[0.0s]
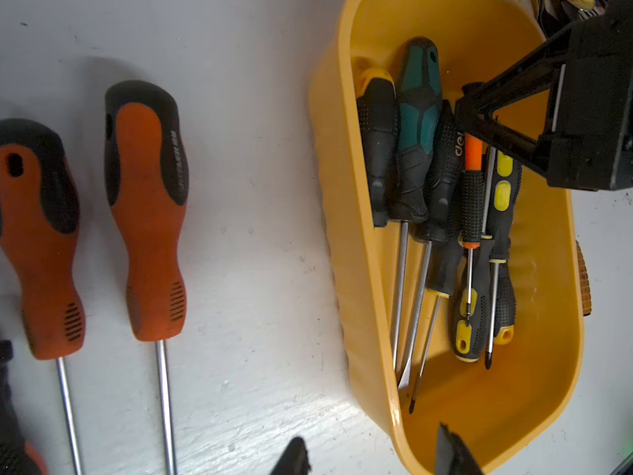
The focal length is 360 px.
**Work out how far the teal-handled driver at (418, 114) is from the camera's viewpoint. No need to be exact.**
0.21 m

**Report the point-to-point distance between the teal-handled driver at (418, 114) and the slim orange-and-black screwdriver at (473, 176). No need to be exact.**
0.05 m

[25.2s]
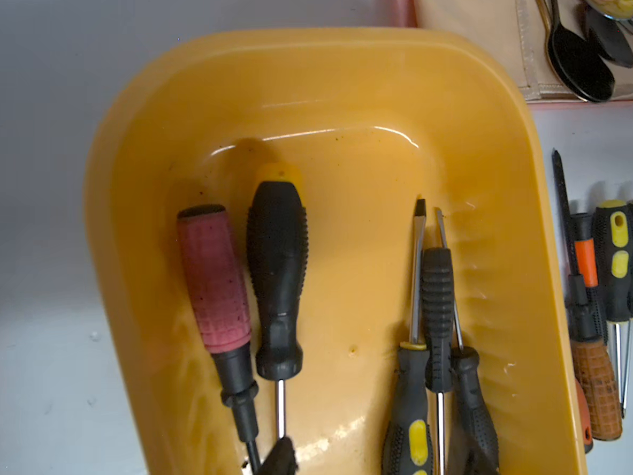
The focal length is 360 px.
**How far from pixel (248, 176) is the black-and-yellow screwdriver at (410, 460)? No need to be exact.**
0.15 m

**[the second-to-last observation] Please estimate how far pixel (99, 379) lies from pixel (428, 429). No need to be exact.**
0.18 m

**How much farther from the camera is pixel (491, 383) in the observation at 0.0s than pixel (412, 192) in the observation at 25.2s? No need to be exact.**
0.04 m

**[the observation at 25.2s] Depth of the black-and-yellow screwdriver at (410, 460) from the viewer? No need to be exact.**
0.17 m

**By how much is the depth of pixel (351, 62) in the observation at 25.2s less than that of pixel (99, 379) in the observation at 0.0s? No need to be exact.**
0.04 m

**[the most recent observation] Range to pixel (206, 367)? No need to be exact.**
0.17 m

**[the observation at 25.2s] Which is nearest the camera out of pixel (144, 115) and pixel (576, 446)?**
Pixel (144, 115)

